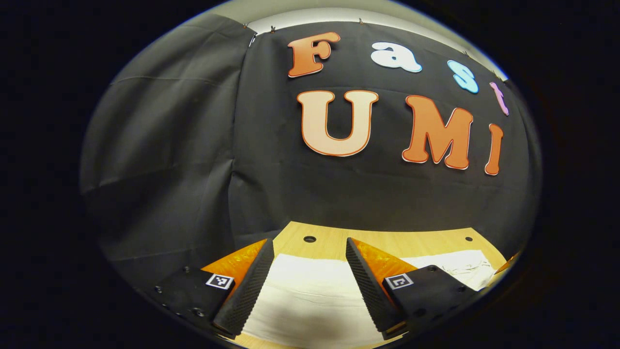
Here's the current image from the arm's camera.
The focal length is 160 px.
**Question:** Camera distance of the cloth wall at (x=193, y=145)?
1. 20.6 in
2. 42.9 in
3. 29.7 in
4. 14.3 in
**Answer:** 1. 20.6 in

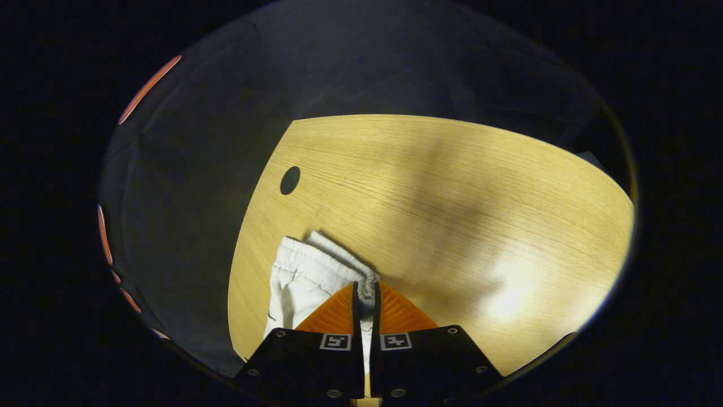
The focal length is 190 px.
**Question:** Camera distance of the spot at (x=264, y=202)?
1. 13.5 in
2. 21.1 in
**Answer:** 1. 13.5 in

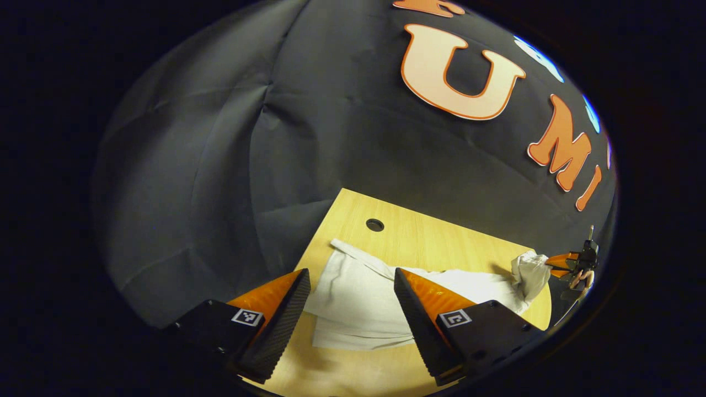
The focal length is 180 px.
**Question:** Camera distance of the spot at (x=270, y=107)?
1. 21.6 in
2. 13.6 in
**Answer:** 2. 13.6 in

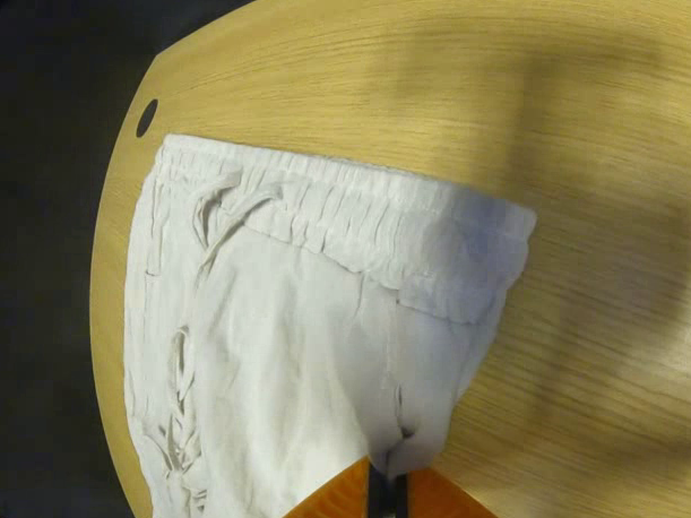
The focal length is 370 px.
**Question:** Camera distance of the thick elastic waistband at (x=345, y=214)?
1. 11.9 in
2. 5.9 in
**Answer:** 2. 5.9 in

